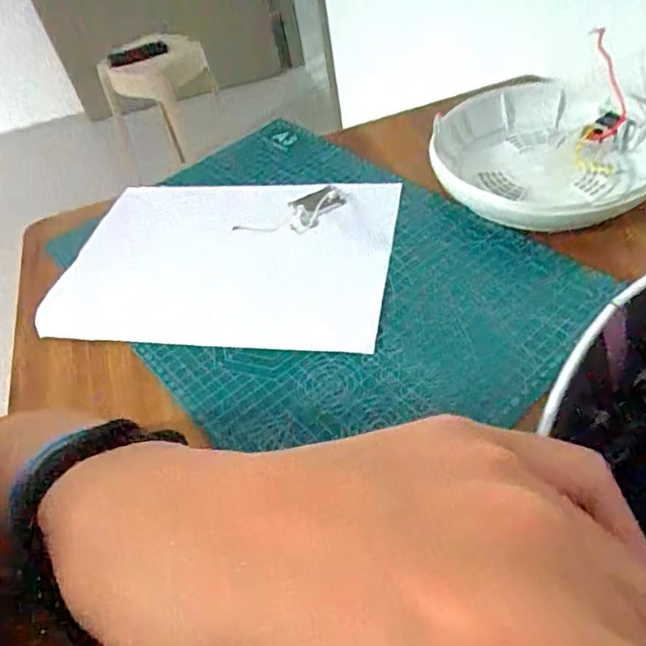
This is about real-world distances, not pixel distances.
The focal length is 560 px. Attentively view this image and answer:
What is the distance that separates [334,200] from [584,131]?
24.1 cm

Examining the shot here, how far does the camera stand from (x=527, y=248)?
0.458 meters

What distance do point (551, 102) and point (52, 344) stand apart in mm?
515

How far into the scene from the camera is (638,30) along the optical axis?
49.8cm

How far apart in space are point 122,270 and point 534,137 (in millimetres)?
463

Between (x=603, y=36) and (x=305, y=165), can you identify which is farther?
(x=305, y=165)

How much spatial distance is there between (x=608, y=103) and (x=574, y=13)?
0.865 feet

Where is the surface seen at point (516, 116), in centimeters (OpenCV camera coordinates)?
(19.0, -20.4, 54.8)

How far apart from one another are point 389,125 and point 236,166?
174 mm

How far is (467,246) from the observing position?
1.522ft

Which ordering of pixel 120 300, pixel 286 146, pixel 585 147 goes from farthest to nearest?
pixel 120 300
pixel 286 146
pixel 585 147

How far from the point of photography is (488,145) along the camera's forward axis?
53.6 centimetres

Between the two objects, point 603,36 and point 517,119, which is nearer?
point 603,36

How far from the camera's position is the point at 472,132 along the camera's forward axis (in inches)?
21.16

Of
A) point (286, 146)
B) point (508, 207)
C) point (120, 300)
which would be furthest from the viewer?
point (120, 300)

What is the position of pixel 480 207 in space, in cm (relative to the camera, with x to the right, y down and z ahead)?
(12.7, -9.2, 44.8)

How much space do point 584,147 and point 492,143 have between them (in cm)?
8.3

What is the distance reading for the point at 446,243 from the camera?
18.46 inches

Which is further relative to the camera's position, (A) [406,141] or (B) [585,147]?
(A) [406,141]

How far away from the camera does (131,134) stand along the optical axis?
0.465 metres

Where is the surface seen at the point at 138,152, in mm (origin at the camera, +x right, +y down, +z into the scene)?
(-167, -155, 517)

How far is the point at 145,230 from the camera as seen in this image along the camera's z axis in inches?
23.69

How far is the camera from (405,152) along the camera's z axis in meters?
0.653
